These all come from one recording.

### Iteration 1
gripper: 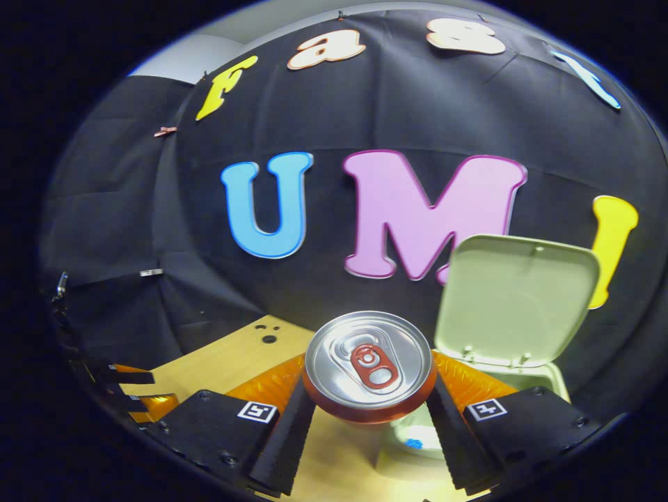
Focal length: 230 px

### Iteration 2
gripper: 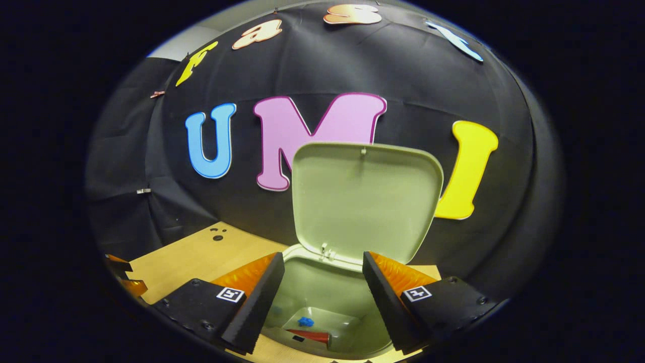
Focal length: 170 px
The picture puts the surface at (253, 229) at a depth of 65.5cm.
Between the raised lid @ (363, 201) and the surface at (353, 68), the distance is 35.4cm.
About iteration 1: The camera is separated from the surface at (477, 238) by 19.2cm.
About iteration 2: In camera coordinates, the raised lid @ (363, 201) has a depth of 18.9cm.
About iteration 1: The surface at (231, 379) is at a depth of 49.8cm.
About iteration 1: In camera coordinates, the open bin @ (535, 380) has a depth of 15.5cm.
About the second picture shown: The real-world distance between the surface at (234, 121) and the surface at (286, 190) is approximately 31.3cm.
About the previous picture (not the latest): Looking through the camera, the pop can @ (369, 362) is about 7.9cm away.
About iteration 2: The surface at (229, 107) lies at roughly 40.7cm from the camera.
